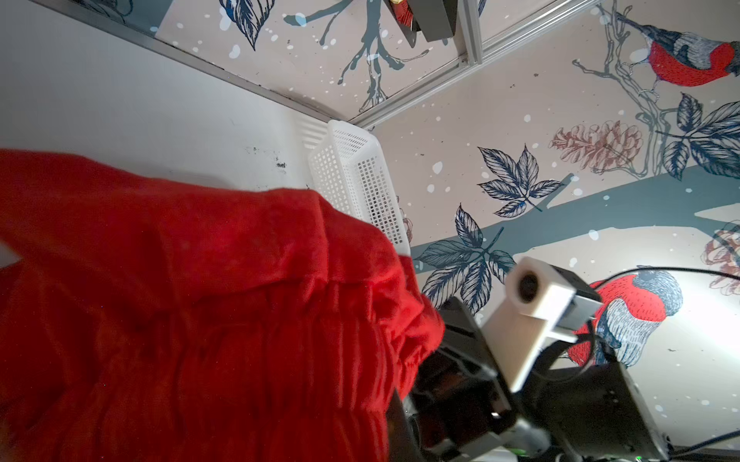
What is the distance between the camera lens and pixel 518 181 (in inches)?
27.28

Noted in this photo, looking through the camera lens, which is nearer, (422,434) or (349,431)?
(349,431)

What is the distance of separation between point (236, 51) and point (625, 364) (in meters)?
1.073

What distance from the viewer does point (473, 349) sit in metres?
0.187

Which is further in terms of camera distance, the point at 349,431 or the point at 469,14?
the point at 469,14

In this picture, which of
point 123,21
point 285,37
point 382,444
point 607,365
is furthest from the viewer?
point 285,37

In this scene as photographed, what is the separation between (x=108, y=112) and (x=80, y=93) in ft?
0.087

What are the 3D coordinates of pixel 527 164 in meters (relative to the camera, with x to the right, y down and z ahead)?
(0.415, -0.150, 0.680)

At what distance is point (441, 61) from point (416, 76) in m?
0.075

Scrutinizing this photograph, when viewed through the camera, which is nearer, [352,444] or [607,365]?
[352,444]

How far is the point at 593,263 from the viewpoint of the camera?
0.634 m

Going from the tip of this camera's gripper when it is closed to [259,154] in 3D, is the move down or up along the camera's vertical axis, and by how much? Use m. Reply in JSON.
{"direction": "up", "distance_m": 0.178}

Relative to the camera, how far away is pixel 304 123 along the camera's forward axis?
65.4 cm

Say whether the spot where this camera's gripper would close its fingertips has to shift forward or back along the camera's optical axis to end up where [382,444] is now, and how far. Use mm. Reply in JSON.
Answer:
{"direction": "back", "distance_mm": 33}

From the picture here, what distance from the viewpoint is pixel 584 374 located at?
20.3 centimetres

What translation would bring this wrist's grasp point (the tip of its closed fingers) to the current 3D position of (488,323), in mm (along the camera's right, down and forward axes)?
(101, 26, 123)

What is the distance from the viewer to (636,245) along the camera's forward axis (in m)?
0.594

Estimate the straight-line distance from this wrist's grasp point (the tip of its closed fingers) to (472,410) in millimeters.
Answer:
137

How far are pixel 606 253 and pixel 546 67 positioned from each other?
45.0 cm

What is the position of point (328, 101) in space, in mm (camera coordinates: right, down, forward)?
(-115, -330, 742)

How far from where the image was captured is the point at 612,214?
609mm

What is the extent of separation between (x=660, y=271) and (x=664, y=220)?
10.7cm

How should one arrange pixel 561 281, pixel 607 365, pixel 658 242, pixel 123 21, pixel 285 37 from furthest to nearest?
pixel 658 242, pixel 285 37, pixel 123 21, pixel 607 365, pixel 561 281

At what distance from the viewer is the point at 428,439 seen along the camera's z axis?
182mm

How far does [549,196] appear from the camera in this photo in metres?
0.664

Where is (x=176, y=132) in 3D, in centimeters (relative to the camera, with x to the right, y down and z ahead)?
(-27.7, -12.6, 37.5)
